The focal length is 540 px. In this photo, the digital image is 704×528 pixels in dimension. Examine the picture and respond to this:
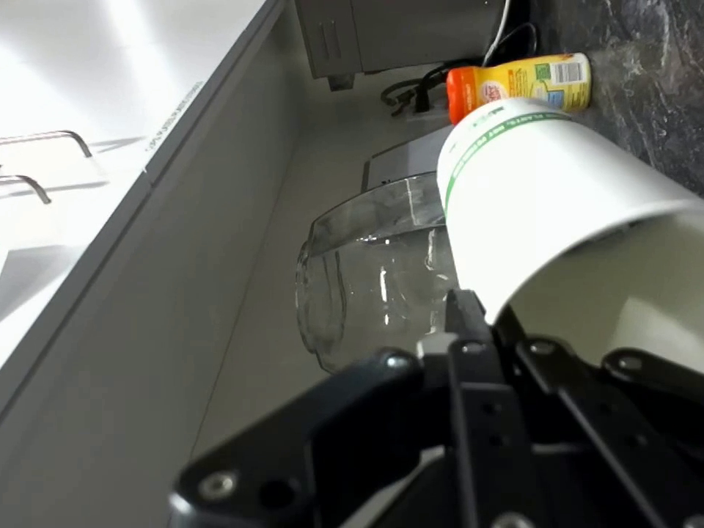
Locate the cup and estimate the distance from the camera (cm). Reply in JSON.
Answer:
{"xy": [562, 182], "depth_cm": 14.2}

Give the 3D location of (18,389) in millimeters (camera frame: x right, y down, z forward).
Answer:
(-221, 83, 368)

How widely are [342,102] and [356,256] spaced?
92.3cm

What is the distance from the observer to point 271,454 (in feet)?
0.303

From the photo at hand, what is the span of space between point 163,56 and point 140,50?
0.202 feet

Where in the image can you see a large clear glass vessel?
(380, 287)

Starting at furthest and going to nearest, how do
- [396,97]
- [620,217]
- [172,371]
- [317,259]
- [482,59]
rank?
[396,97], [482,59], [172,371], [317,259], [620,217]

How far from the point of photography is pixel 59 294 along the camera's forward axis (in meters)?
0.408

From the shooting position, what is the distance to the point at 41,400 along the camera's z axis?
0.386 metres

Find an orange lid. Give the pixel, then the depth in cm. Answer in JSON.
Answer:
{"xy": [461, 93], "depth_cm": 66.3}

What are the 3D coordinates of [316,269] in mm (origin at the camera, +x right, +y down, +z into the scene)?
(-37, 6, 573)

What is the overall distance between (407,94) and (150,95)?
2.203ft

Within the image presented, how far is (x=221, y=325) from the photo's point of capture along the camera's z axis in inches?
31.24

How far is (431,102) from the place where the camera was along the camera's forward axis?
1.179 meters

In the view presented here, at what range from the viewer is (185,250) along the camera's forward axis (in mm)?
676

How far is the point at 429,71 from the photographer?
1.134 meters

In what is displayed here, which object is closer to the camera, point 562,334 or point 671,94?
point 562,334

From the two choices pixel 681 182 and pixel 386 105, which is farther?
pixel 386 105

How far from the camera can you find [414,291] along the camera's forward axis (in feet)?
1.770

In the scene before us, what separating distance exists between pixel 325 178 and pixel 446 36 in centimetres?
37.6
